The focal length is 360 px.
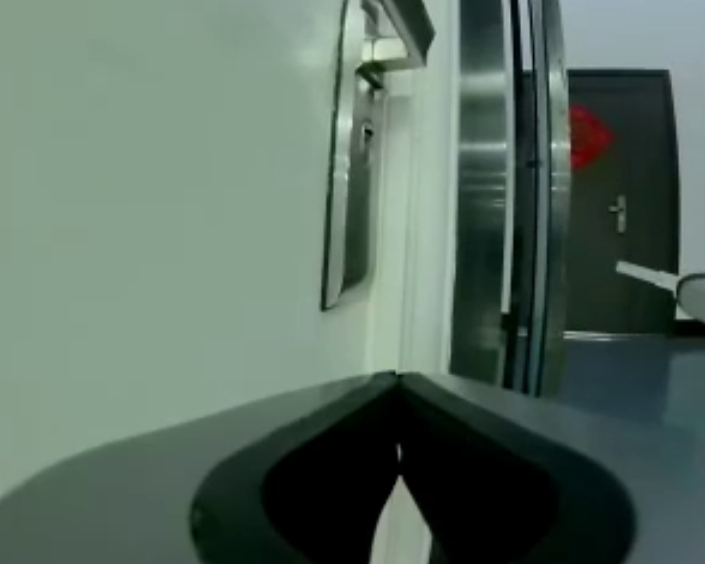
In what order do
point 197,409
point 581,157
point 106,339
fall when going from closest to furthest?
point 106,339 < point 197,409 < point 581,157

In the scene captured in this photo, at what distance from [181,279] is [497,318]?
54.4 centimetres

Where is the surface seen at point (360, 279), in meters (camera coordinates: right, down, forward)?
(0.007, -0.002, 0.301)

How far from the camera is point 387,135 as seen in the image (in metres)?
0.309

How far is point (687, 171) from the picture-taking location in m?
2.261

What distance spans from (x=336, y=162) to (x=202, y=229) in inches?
4.92

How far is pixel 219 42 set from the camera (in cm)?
14.4

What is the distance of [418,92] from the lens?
31.7 cm

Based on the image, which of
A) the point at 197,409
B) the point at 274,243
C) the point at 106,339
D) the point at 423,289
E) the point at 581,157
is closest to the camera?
the point at 106,339

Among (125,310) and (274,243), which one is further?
(274,243)

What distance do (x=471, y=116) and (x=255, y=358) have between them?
0.542 metres

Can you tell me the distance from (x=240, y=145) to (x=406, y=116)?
19.6 cm

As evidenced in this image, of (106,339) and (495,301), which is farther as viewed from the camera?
(495,301)

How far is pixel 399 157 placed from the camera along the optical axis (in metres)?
0.316

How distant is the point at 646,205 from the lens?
2456 millimetres

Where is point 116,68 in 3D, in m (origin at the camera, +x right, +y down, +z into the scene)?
(-0.089, -0.072, 0.106)

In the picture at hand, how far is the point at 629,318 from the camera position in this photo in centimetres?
267.2

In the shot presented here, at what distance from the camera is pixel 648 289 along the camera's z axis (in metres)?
2.570

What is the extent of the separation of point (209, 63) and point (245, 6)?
0.044 m

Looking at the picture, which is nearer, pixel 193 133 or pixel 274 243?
pixel 193 133

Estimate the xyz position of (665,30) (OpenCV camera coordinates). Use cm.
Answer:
(288.0, -215.0, 204.4)

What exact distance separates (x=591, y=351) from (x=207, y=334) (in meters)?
3.166

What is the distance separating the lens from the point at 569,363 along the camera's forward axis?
246.6 centimetres
